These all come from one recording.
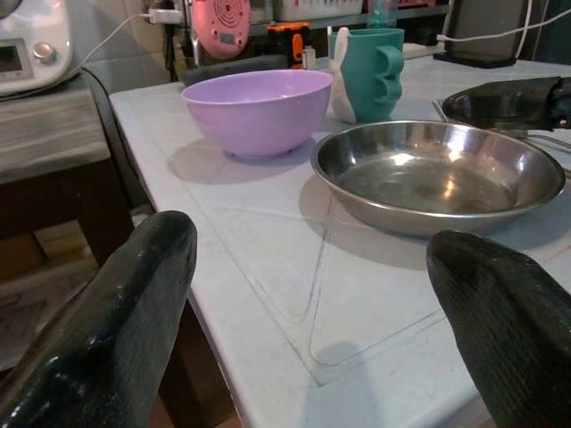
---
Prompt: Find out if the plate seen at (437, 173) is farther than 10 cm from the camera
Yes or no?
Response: yes

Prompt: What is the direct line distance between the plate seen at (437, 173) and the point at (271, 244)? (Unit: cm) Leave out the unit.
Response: 14.5

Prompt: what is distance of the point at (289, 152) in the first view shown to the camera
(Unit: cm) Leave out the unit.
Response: 35.0

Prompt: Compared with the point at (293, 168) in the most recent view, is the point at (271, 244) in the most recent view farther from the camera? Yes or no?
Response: no

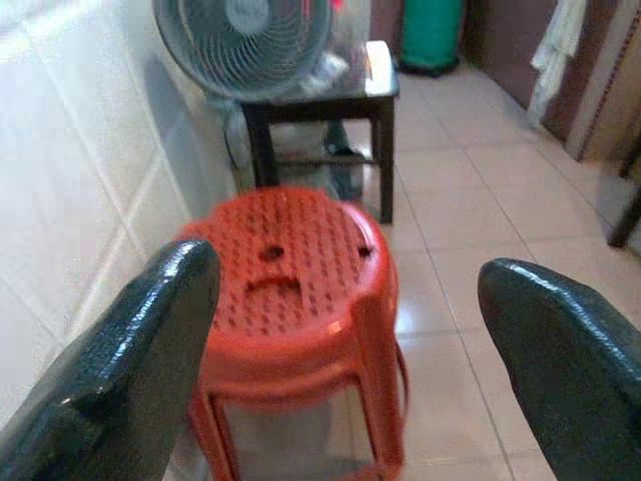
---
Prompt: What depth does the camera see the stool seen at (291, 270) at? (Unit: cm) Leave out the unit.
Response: 48.8

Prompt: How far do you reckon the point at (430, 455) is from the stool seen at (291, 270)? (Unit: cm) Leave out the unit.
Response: 50.7

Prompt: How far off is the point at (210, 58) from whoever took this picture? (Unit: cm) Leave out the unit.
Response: 59.4

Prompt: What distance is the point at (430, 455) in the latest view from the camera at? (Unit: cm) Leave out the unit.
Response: 75.2

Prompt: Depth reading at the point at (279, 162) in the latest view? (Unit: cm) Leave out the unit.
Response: 110.7

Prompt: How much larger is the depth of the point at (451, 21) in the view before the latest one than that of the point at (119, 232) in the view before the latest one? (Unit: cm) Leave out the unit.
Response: 52.8

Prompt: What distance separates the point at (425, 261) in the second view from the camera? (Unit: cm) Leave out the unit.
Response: 107.9

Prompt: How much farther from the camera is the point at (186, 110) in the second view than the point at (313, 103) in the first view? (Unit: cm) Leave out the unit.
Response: 49.3

